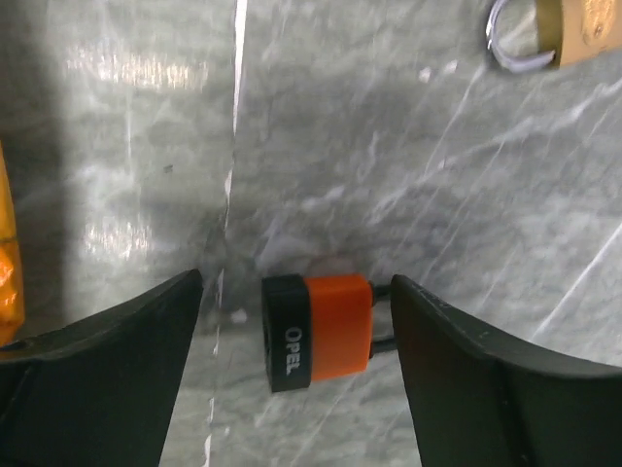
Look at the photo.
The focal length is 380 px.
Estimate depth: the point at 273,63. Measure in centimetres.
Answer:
13.4 centimetres.
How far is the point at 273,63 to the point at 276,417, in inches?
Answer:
6.1 inches.
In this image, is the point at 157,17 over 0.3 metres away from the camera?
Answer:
Nope.
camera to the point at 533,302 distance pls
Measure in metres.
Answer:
0.186 metres.
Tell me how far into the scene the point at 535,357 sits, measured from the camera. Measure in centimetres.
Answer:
7.2 centimetres.
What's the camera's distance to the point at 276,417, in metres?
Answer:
0.182 metres.
